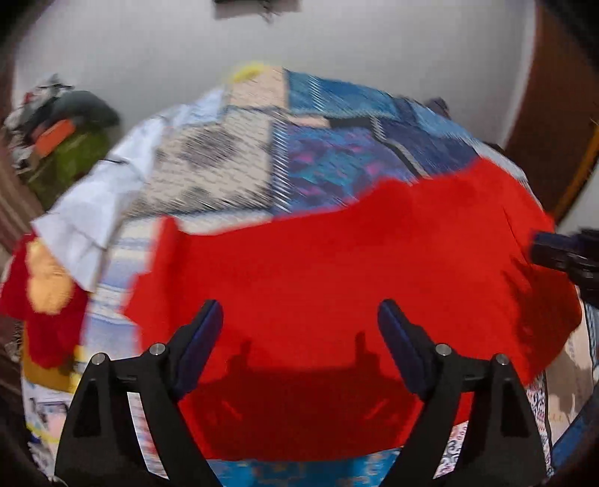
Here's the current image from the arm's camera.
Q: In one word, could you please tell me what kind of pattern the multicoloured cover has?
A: Patchwork
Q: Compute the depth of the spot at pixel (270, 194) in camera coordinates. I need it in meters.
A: 0.309
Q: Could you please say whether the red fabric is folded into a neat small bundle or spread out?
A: The red fabric is spread out.
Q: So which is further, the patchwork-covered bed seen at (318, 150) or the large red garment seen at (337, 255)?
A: patchwork-covered bed
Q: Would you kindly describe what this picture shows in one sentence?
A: Dark gripper jaws are held over a bright red piece of fabric on a bed, with other cloth items to the left and a pale wall behind.
